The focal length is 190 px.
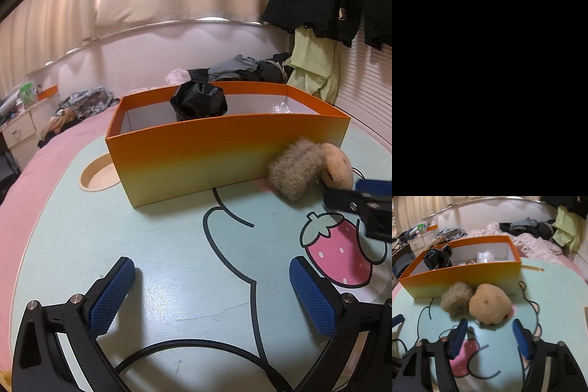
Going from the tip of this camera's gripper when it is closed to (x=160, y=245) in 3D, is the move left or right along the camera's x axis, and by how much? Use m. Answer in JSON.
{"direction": "left", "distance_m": 0.036}

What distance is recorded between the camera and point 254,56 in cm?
104.7

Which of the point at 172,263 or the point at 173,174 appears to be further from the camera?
the point at 173,174

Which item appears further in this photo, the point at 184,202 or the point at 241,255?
the point at 184,202

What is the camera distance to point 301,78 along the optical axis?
801mm

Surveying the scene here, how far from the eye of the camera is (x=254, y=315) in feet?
0.278

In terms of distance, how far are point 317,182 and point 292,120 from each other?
2.98 inches

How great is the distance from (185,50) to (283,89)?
119.0 centimetres

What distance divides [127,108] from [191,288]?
0.678ft

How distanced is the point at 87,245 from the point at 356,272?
20.9cm

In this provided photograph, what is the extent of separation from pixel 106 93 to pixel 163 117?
1.250 metres

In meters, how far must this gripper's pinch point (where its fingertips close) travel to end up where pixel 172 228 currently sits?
0.034

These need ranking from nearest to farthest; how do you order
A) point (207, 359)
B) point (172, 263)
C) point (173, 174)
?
point (207, 359) < point (172, 263) < point (173, 174)

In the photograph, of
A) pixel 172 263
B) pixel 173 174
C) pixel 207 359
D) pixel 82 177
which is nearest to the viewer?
pixel 207 359

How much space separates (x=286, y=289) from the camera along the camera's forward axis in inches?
3.66

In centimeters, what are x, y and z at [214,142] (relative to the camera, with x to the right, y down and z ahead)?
(1.3, -3.8, 12.7)

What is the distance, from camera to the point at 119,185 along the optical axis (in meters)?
0.177

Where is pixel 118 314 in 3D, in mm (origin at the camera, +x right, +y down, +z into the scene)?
(-49, 70, 89)

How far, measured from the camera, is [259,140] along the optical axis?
13.5 cm

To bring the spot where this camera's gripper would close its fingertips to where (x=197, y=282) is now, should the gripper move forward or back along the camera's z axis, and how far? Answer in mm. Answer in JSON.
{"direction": "back", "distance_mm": 24}

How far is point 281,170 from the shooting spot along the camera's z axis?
0.134m

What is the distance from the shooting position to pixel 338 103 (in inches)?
28.53

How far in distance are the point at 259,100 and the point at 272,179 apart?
0.518ft

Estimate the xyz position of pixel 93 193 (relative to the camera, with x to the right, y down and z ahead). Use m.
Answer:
(-0.108, -0.004, 0.173)

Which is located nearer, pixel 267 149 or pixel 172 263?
pixel 172 263

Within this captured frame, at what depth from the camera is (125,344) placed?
7.5 centimetres

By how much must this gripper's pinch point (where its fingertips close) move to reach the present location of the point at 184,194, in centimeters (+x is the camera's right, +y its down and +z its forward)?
(-2.0, -4.2, 3.0)
